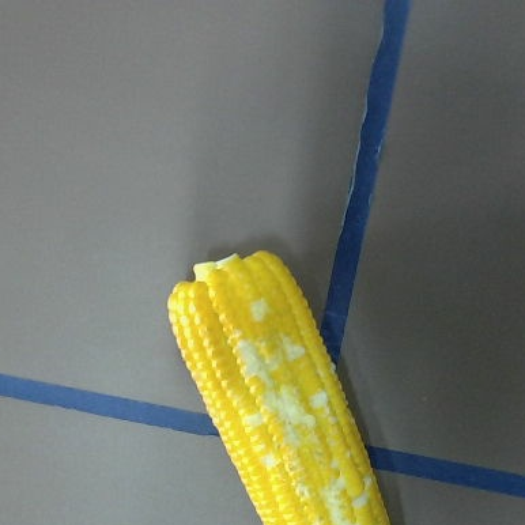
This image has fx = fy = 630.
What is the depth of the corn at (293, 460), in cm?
24.2
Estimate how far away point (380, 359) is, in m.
0.268
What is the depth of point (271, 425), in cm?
22.5
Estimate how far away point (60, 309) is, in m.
0.268
